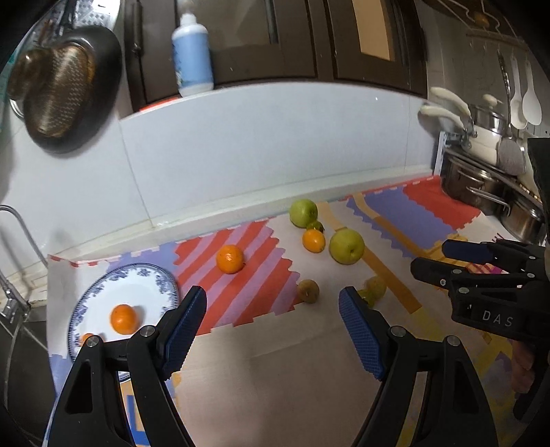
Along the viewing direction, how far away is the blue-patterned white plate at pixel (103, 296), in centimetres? about 26.1 centimetres
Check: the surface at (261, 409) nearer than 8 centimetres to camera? no
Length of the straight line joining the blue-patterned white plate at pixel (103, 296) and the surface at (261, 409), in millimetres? about 303 millimetres
